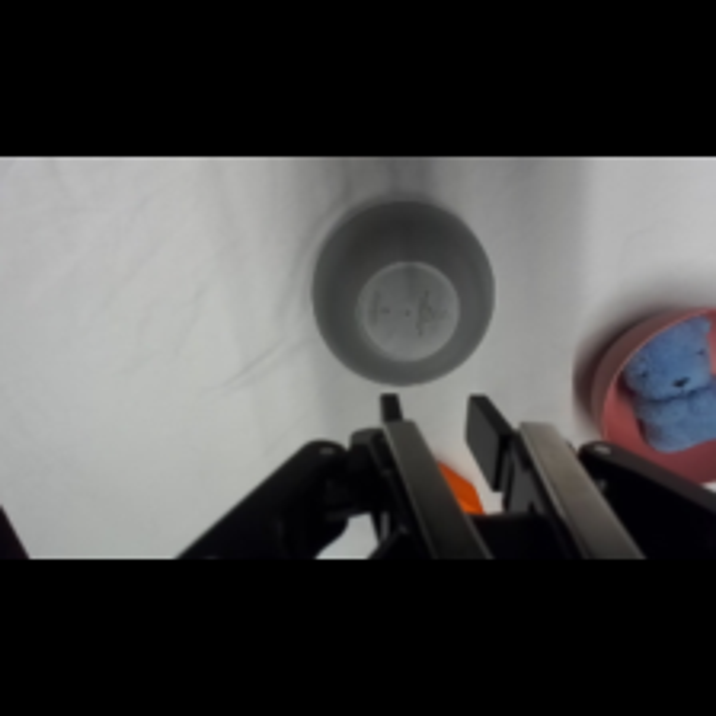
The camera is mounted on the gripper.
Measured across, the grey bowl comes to 161mm.
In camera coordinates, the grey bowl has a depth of 321mm.
